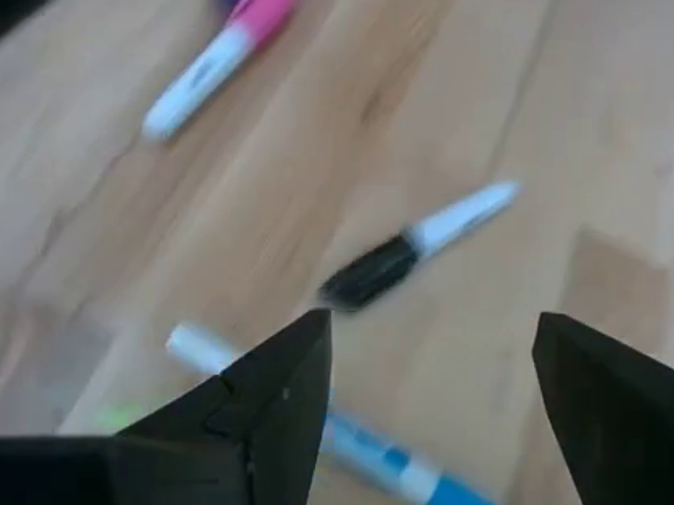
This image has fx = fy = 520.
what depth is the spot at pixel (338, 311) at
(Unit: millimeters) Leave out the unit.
176

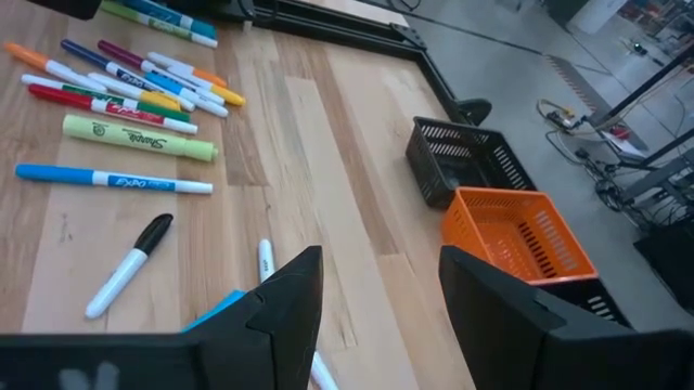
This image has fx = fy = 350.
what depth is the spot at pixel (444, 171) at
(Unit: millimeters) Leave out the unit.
478

